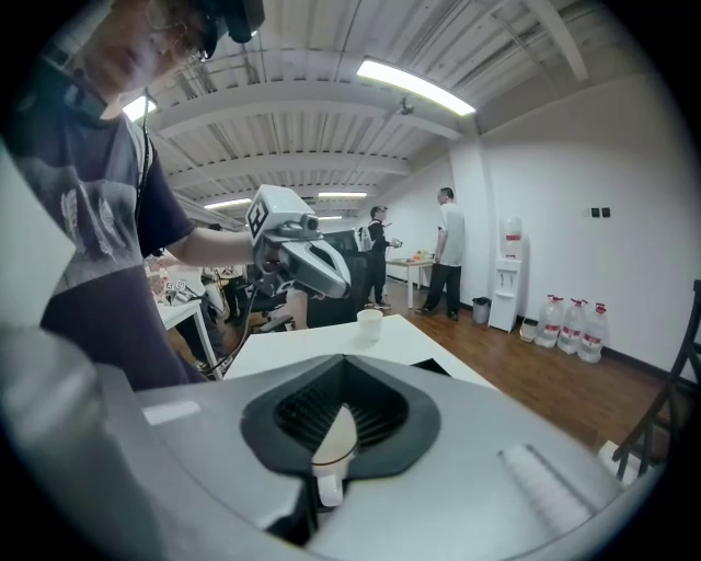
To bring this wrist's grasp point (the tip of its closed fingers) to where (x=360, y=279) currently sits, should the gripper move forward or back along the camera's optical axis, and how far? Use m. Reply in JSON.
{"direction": "forward", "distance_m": 0.806}

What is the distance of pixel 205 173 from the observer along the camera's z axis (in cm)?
223.1

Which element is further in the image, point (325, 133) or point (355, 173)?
point (355, 173)

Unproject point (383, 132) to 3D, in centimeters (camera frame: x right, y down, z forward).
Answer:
(60.5, -232.9, 210.9)

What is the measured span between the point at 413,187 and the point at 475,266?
206.2 centimetres

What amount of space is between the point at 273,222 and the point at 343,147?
3.29 meters

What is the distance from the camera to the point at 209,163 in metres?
2.21

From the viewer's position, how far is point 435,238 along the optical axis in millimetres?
2669

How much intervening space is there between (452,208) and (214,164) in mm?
4009

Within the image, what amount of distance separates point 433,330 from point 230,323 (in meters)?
2.71

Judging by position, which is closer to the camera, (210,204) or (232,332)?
(232,332)

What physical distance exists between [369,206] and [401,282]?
2.39 metres

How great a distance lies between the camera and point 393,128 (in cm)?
201.6

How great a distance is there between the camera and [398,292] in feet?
10.49

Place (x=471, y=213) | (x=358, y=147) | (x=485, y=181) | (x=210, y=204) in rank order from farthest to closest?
(x=210, y=204) → (x=358, y=147) → (x=471, y=213) → (x=485, y=181)

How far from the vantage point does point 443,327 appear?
5.658 ft

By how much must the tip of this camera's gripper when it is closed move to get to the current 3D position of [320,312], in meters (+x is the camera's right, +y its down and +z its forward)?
(-0.135, 0.142, 0.783)

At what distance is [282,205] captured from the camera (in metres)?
0.20

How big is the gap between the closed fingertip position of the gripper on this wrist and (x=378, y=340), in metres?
0.41

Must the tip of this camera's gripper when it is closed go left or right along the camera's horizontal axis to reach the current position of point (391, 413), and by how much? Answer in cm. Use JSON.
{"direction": "right", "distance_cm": 3.1}

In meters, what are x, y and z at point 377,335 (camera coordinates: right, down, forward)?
(0.094, 0.177, 0.477)

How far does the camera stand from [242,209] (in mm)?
4000

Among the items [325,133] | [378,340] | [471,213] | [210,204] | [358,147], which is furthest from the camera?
[210,204]

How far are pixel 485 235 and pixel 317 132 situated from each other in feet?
9.29

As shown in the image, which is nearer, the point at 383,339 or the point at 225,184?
the point at 383,339

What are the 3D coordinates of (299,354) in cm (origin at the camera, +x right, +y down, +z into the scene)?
(-13.1, 21.7, 43.0)

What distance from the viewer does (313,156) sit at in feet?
8.55
